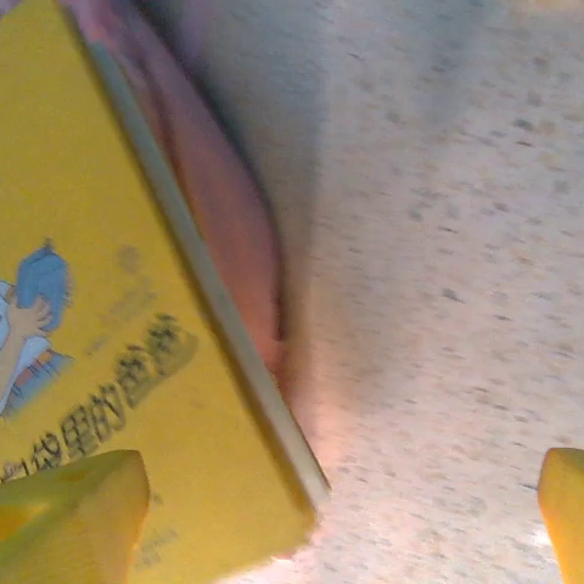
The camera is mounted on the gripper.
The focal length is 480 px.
[request] Along the approach direction, how far must the gripper still advance to reach the bag @ <230, 219>?
[reply] Roughly 15.3 cm.
[request] Tell me whether the bag @ <230, 219> is left or right of the end effector.
[reply] I'd say left.
